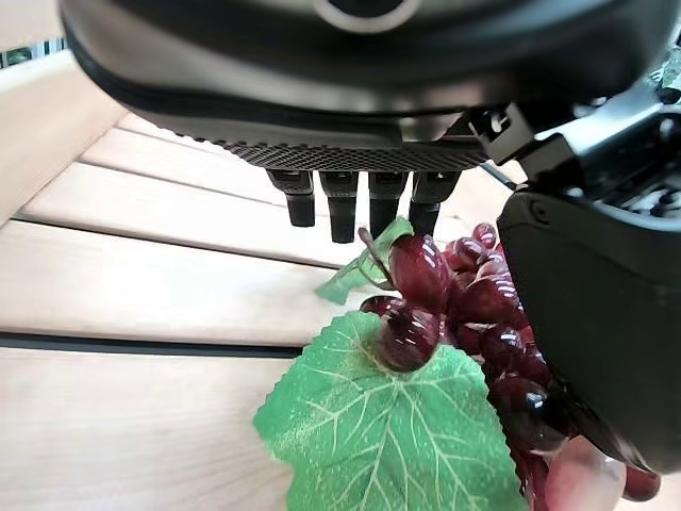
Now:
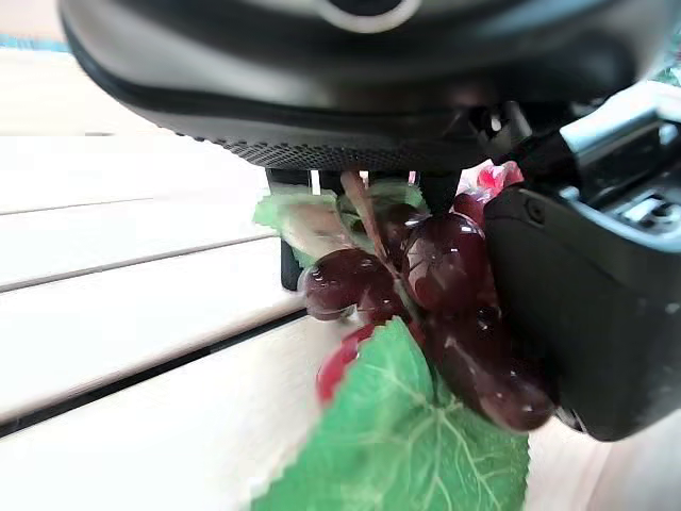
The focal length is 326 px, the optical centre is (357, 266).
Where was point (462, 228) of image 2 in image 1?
moved
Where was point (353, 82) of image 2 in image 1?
on the gripper
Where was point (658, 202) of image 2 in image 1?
moved
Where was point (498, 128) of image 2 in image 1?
on the gripper
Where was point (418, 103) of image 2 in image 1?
on the gripper
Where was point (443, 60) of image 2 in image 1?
on the gripper
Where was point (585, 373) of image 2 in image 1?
on the gripper
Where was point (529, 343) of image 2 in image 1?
on the gripper
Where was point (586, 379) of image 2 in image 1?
on the gripper
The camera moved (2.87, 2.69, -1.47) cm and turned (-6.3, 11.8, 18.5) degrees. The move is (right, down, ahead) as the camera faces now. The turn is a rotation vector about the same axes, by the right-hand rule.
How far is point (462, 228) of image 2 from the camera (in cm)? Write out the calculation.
Same point in image 1: it moved, so can't triangulate
Depth ≈ 8.0 cm
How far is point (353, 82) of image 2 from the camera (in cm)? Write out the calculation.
Same point in image 1: it moves with the camera, so can't triangulate
Depth ≈ 4.9 cm
